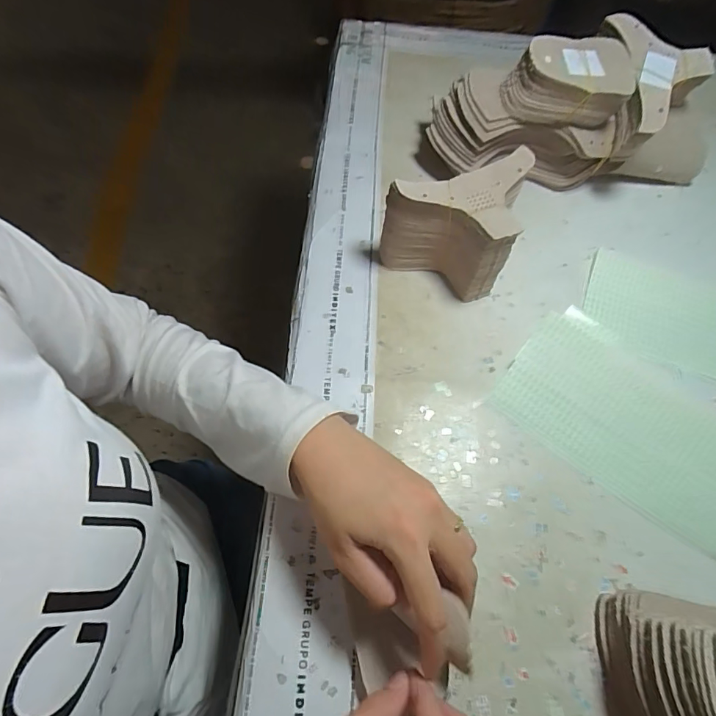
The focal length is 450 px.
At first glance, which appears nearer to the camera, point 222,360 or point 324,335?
point 222,360

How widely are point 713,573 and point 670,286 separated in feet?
0.825

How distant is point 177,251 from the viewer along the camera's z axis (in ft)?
5.287

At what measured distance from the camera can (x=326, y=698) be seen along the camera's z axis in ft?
0.864

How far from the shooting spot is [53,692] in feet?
0.570

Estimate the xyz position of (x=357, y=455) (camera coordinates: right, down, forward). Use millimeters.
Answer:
(0, 57, 265)

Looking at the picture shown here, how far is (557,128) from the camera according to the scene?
42.8cm

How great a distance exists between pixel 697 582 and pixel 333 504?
0.264 m

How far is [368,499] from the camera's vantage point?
245mm

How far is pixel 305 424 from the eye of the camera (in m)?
0.274

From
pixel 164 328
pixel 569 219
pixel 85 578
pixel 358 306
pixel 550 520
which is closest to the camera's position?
pixel 85 578

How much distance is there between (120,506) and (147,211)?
5.525 feet

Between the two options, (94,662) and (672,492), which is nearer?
(94,662)

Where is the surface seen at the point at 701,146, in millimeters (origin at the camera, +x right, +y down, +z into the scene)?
(350, -215, 454)

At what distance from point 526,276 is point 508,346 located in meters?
0.084

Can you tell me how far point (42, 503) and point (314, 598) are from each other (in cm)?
17.4

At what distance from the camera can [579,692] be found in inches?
10.73

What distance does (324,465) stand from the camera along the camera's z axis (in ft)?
0.850

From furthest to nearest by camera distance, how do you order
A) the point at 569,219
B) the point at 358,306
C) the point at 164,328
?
the point at 569,219 > the point at 358,306 > the point at 164,328

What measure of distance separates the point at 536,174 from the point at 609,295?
0.158 metres

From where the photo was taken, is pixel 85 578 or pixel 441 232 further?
pixel 441 232

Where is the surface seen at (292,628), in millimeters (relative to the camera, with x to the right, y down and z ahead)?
(-40, 167, 279)

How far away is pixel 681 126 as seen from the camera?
0.445 meters
